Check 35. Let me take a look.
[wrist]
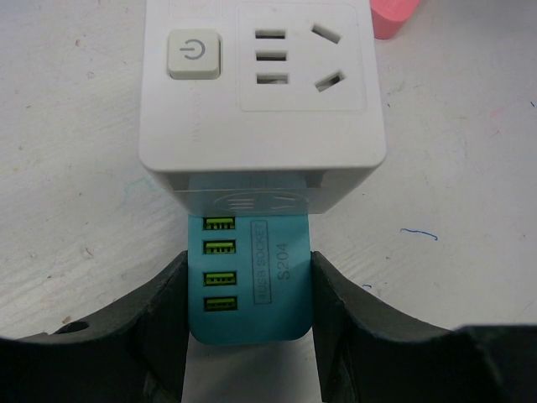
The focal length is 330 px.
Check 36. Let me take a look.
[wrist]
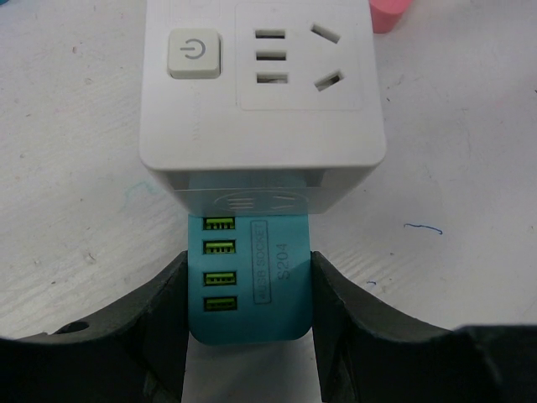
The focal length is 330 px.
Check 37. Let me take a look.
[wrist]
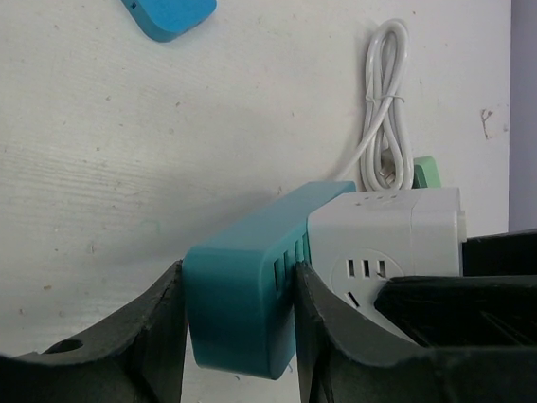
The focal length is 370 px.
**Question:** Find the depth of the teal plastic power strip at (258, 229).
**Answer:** ~5.7 inches

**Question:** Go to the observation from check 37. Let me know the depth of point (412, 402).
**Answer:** ~1.8 inches

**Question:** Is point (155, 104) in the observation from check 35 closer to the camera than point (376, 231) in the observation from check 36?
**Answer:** Yep

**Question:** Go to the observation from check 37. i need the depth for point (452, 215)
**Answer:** ~5.2 inches

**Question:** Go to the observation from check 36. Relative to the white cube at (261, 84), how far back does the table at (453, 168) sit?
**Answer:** ~4.5 inches

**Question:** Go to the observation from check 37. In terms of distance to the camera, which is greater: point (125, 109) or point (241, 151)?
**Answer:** Point (241, 151)

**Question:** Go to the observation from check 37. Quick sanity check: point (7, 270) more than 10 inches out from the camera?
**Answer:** Nope

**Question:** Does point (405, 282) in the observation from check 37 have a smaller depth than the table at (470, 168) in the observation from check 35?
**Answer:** Yep

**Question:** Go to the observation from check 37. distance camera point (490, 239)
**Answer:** ~7.0 inches

